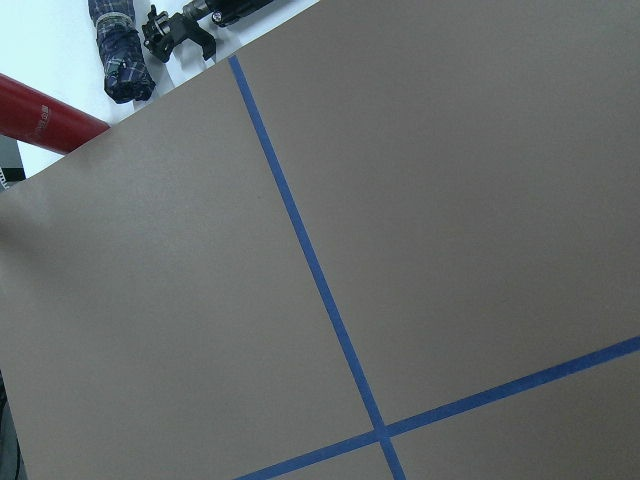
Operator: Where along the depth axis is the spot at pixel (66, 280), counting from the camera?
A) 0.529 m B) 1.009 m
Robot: A
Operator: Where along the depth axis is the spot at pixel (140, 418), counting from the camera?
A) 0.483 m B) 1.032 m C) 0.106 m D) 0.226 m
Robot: A
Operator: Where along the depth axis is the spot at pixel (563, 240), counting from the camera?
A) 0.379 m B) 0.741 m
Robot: A
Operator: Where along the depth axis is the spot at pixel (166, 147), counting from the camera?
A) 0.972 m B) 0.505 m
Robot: B
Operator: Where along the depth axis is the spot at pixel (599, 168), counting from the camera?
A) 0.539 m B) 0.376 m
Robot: B
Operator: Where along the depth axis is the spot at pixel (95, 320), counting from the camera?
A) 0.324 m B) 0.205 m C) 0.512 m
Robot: C
